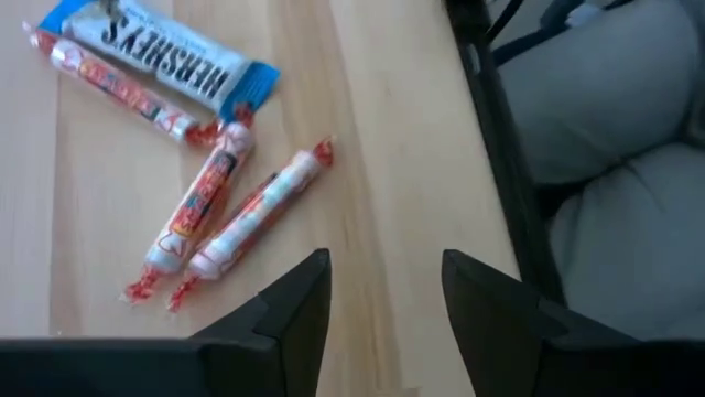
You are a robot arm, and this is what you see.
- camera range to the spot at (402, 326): 14.7 centimeters
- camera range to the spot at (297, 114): 16.3 centimeters
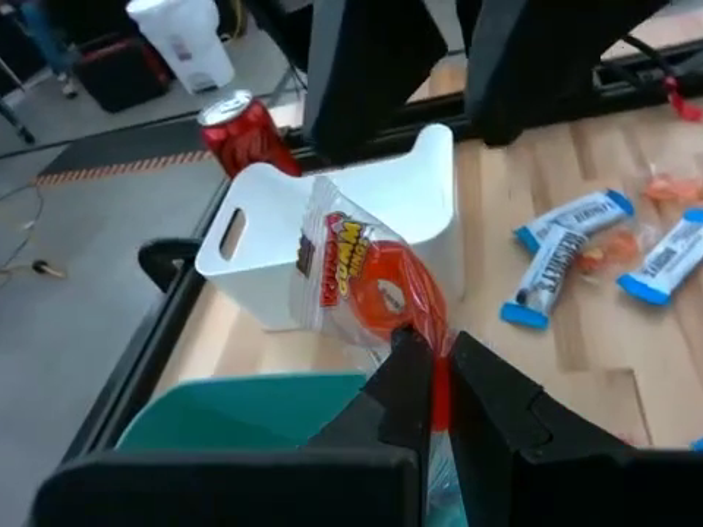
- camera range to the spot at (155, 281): 50.3 centimeters
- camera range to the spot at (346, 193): 43.3 centimeters
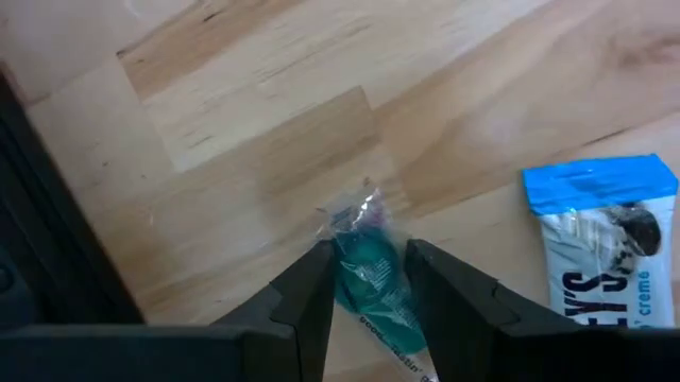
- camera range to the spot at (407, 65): 8.9 centimeters
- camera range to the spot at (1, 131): 10.9 centimeters
